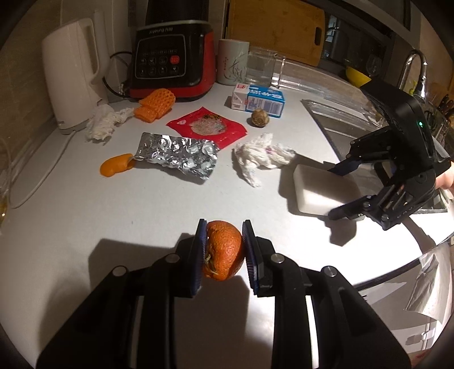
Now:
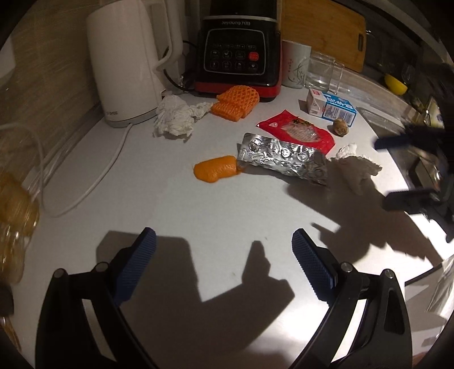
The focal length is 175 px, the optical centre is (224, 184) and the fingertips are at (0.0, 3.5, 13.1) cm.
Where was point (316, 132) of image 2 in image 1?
[225, 125]
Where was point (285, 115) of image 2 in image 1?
[199, 112]
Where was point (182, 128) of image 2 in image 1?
[101, 133]
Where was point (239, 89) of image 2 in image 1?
[157, 93]
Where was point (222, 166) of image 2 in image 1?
[117, 162]
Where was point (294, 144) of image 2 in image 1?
[190, 138]
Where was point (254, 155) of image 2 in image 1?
[148, 152]
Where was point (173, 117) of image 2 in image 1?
[98, 124]
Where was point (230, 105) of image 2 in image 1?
[146, 108]
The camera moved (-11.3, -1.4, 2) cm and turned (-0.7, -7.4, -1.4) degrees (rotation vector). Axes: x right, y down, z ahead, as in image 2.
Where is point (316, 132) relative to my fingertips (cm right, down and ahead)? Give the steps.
In image 1: (225, 125)
Lens distortion: too large to triangulate
Estimated depth ≈ 24.9 cm
Right of the camera ≈ 15.2 cm
Down from the camera ≈ -8.5 cm
From the fingertips = (right, down, depth) − fingertips = (15.2, -8.5, 24.9) − (0.0, 3.5, 13.1) = (15.2, -12.0, 11.8) cm
Would closing now pinch that exact spot? no
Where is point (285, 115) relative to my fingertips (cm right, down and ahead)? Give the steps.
In image 1: (199, 112)
Lens distortion: too large to triangulate
Estimated depth ≈ 28.5 cm
Right of the camera ≈ 11.0 cm
Down from the camera ≈ -12.4 cm
From the fingertips = (right, down, depth) − fingertips = (11.0, -12.4, 28.5) − (0.0, 3.5, 13.1) = (11.0, -15.9, 15.4) cm
Would closing now pinch that exact spot? no
